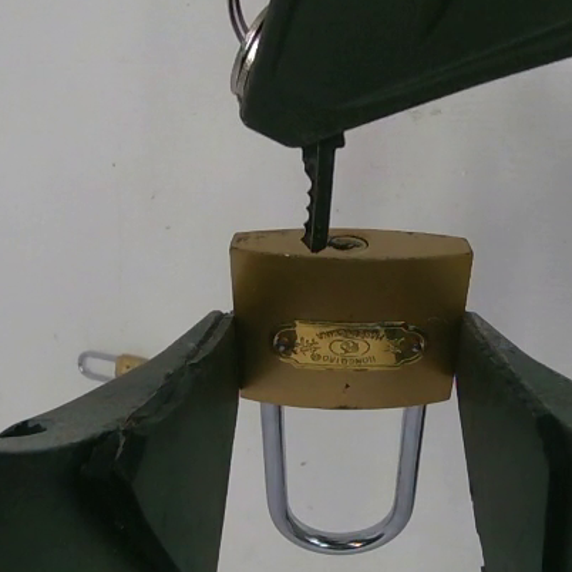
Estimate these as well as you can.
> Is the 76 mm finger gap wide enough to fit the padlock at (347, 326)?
Yes
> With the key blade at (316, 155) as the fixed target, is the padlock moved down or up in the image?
Up
